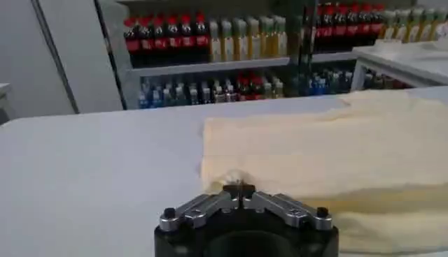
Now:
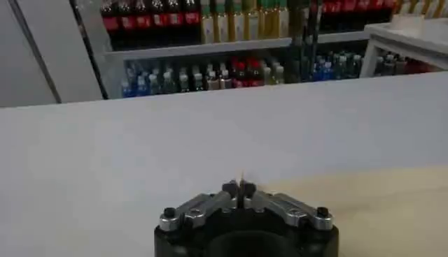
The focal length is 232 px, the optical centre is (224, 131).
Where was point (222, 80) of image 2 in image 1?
[227, 94]
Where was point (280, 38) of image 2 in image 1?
[279, 57]
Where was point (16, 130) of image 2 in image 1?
[83, 130]
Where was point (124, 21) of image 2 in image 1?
[144, 44]
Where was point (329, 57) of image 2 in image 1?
[323, 74]
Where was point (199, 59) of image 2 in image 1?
[207, 75]
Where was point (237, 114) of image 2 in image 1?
[244, 119]
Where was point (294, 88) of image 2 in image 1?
[287, 100]
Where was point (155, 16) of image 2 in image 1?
[170, 39]
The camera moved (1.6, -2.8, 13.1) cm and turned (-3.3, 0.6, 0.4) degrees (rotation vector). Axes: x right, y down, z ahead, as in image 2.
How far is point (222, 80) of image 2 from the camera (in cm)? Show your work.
Match in image 1: (227, 94)
Lens distortion: small
With the camera's turn undone = (227, 94) rotated by (3.3, -0.6, -0.4) degrees = (224, 80)
Disparity in x = 224 − 222 = 2 px, too small to triangulate
Estimated depth ≈ 118.1 cm
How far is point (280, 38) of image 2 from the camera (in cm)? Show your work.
Match in image 1: (279, 57)
Lens distortion: small
With the camera's turn undone = (279, 57) rotated by (3.3, -0.6, -0.4) degrees = (277, 42)
Disparity in y = 42 − 38 = 4 px, too small to triangulate
Estimated depth ≈ 112.5 cm
